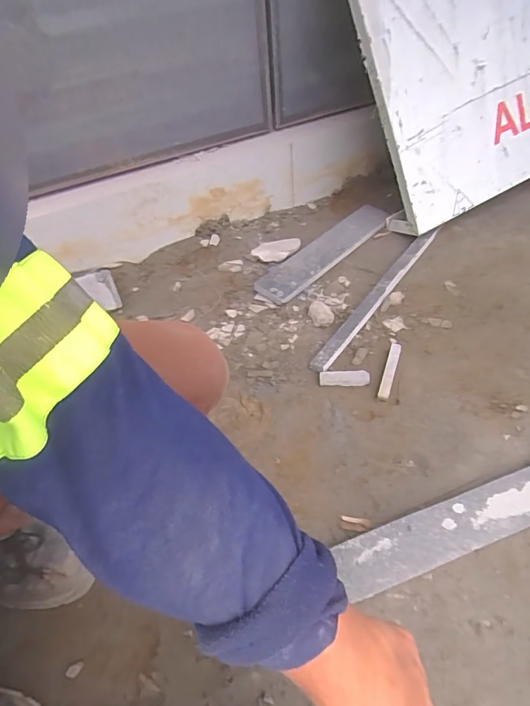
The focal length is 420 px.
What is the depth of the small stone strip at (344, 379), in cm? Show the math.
Edge pixels: (319, 379), (370, 378)
Real size ≈ 9.7 cm
Apparent size = sqrt((370 - 319)^2 + (379 - 378)^2) = 51 px
Depth = focal length * real size / apparent size = 420 * 9.7 / 51 = 79.9 cm
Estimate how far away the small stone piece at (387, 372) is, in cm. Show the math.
Edge pixels: (397, 343), (382, 400)
Real size ≈ 11.3 cm
Apparent size = sqrt((397 - 382)^2 + (400 - 343)^2) = 59 px
Depth = focal length * real size / apparent size = 420 * 11.3 / 59 = 80.4 cm
